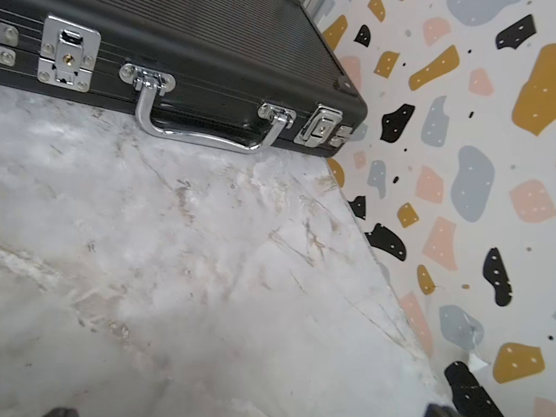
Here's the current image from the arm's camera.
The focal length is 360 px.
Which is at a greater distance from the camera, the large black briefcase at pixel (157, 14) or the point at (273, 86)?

The point at (273, 86).

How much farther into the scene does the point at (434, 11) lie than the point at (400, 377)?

122 mm.

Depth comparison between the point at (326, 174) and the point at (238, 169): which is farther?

The point at (326, 174).

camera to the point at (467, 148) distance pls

338 mm.

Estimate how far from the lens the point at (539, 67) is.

301 mm.

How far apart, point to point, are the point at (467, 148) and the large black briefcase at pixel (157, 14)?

276 mm.

